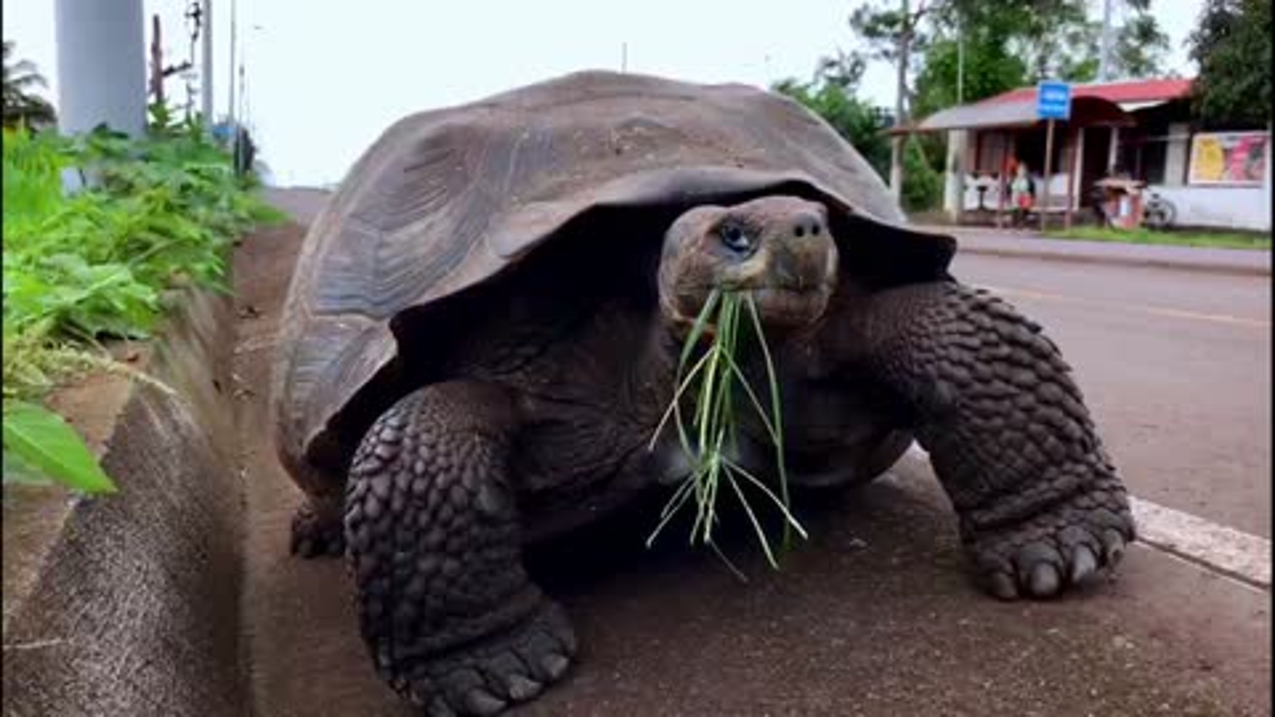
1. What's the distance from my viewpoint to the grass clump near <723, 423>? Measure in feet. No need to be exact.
~7 ft
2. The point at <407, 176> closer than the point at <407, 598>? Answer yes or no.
no
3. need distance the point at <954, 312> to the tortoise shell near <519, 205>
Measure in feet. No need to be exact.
~2 ft
